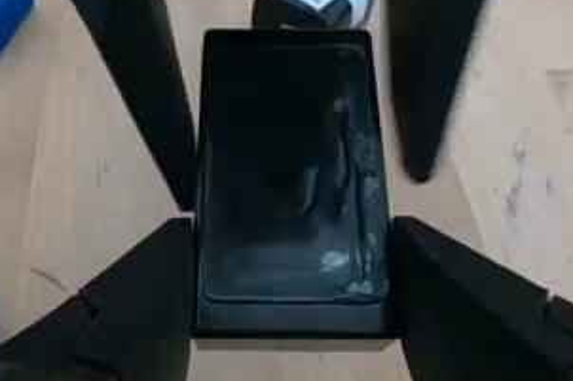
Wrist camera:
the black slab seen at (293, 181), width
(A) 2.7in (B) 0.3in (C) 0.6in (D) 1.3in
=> D
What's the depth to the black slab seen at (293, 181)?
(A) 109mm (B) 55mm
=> A
